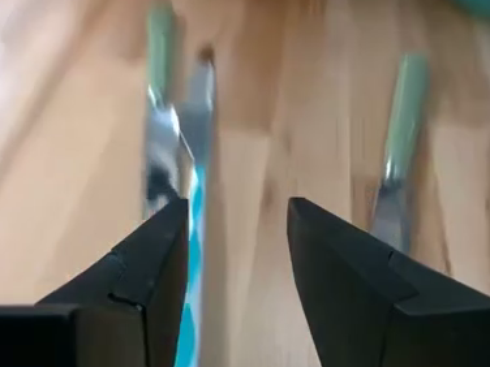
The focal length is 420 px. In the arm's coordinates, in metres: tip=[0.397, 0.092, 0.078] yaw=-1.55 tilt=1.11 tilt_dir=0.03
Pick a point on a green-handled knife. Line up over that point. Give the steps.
Green-handled knife: at (392, 215)
Going straight down, the gripper lands at: (234, 337)
Gap right in the picture ≈ 0.081 m
Gap up in the picture ≈ 0.055 m
Picture right, in the arm's axes = (cos(yaw), sin(yaw)) = (cos(-1.55), sin(-1.55)) = (0.021, -1.000)
Picture up, in the arm's axes = (-sin(yaw), cos(yaw)) = (1.000, 0.021)
Move = gap right × picture right + gap up × picture up = 0.081 × (0.021, -1.000) + 0.055 × (1.000, 0.021) = (0.057, -0.080) m
New position = tip + move = (0.397, 0.092) + (0.057, -0.080) = (0.454, 0.012) m
Distance to move = √(0.057² + (-0.080)²) = 0.098 m
Already lined up (within 0.02 m)? 0.098 ≥ 0.02, so no
